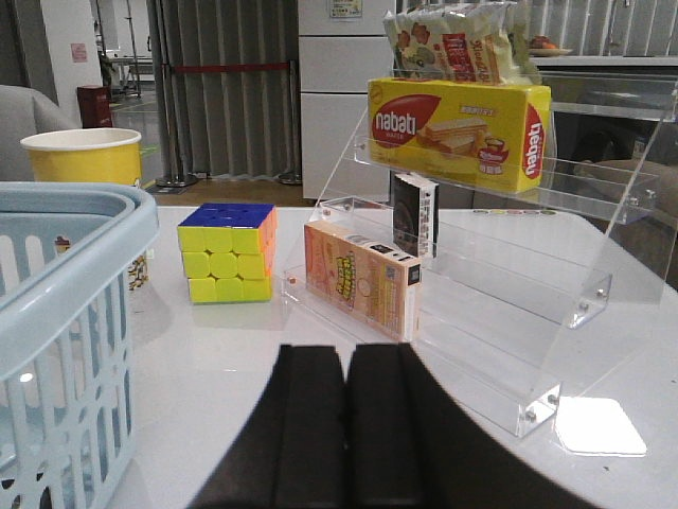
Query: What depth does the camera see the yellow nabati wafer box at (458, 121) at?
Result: Approx. 49cm.
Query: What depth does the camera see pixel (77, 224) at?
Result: Approx. 34cm.
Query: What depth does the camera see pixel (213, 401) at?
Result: Approx. 43cm.
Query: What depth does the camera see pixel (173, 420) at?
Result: Approx. 41cm.
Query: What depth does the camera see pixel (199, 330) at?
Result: Approx. 53cm.
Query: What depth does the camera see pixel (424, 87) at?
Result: Approx. 51cm.
